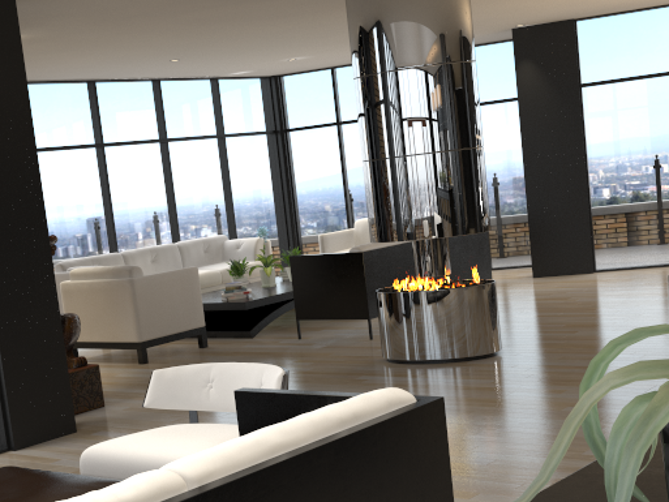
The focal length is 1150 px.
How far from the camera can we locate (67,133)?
1236 cm

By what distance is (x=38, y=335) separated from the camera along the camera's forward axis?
6.96m

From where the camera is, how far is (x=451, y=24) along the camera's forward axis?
318 inches

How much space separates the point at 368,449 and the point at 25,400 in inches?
167

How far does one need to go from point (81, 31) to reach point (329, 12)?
2.07 metres

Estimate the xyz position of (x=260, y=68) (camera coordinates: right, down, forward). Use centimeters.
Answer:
(-89, -215, 1377)

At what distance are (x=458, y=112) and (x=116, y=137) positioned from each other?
19.1 feet

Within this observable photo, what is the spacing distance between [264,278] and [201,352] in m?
1.84

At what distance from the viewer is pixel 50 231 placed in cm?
1210

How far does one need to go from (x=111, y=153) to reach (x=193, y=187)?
132 cm

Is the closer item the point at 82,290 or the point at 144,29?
the point at 144,29

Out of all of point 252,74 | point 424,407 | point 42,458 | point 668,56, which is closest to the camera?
point 424,407

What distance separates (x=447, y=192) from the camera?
26.7 ft

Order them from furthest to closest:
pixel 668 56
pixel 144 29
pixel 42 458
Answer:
pixel 668 56 > pixel 144 29 > pixel 42 458

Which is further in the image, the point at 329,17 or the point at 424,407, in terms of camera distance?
the point at 329,17

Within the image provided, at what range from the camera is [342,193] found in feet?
49.1

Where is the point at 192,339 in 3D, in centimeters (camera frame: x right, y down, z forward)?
(-137, 86, 1103)

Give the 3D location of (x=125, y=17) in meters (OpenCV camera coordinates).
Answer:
(-1.54, -1.72, 8.55)

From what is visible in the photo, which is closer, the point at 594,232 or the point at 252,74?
the point at 594,232

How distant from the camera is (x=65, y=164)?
12319 mm

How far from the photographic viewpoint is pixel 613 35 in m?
12.7

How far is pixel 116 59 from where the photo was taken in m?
11.0

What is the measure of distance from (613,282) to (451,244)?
210cm
